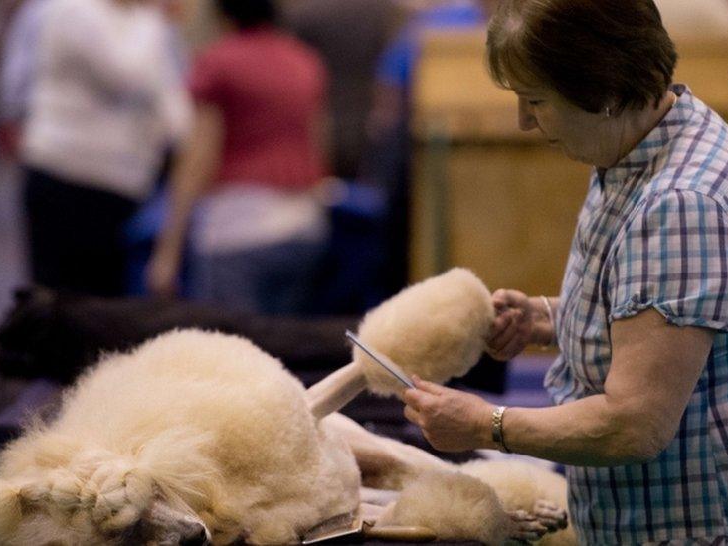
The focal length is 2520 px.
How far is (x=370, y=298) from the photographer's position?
843cm

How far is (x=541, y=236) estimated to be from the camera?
659cm

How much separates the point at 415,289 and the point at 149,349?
37cm

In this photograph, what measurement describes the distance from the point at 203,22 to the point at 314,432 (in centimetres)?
916

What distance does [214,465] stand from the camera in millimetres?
2951

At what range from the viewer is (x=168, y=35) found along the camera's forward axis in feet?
30.3

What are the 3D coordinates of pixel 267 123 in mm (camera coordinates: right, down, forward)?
(-313, -482, 8159)

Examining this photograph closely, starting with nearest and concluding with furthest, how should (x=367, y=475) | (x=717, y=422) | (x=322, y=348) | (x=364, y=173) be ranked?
(x=717, y=422), (x=367, y=475), (x=322, y=348), (x=364, y=173)

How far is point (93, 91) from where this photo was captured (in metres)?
8.23

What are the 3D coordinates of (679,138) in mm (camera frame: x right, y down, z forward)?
(374, -159, 2983)

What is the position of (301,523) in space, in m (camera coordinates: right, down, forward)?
(-0.07, 0.30, 3.04)

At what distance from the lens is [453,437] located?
116 inches

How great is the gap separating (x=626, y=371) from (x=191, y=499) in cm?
52

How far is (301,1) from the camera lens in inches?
441

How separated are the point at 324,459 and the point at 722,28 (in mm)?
5077

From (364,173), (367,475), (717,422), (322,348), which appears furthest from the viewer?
(364,173)

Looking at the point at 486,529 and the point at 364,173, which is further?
the point at 364,173

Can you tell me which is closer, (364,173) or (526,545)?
(526,545)

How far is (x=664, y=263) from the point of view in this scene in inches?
109

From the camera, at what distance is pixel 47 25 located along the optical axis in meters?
8.03

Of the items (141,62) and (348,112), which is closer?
(141,62)

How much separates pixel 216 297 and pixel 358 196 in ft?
3.35

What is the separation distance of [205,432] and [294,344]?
1.61 meters
